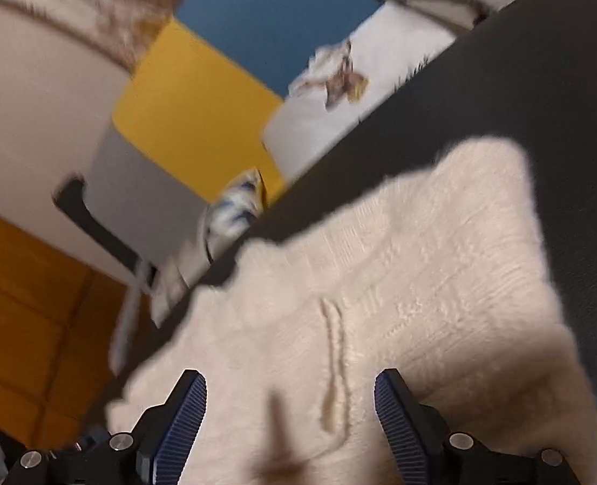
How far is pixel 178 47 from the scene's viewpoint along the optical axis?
73.9cm

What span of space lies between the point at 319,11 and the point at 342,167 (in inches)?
24.76

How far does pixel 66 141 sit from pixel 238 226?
94.3cm

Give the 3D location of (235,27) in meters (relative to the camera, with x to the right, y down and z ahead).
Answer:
(-0.150, -0.554, 0.702)

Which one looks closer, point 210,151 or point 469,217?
point 469,217

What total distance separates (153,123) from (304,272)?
86.5 centimetres

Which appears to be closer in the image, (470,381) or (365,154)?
(470,381)

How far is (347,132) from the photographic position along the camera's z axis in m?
0.319

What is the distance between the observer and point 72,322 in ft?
4.070

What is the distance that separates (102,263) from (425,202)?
1.724 metres

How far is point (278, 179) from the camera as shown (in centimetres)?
92.2

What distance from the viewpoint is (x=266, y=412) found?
0.156 metres

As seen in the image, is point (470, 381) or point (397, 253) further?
point (397, 253)

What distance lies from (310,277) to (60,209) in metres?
1.383

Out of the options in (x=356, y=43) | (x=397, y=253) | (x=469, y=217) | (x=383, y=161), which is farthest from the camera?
(x=356, y=43)

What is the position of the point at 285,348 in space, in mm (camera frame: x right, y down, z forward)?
(-7, 57, 171)

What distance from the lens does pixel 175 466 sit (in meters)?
0.068

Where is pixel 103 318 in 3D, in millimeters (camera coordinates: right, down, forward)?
(-951, 343, 1386)

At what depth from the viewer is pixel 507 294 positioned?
0.093 meters

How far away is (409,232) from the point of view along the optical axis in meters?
0.147

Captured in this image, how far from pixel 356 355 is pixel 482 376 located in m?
0.059

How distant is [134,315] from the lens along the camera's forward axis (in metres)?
0.967

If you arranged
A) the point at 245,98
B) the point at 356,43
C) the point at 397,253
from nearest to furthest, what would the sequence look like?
the point at 397,253 → the point at 356,43 → the point at 245,98
